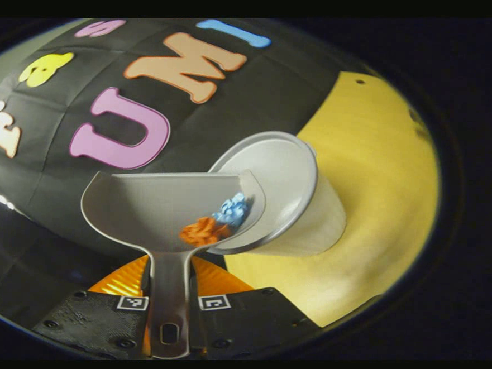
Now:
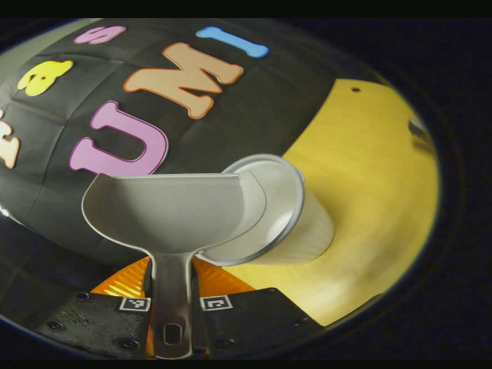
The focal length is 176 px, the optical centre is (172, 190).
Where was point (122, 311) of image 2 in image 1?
on the gripper
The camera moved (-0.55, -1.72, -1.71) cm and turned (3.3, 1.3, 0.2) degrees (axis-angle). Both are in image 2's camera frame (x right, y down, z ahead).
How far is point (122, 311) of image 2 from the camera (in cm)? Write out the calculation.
Same point in image 1: it moves with the camera, so can't triangulate
Depth ≈ 5.8 cm
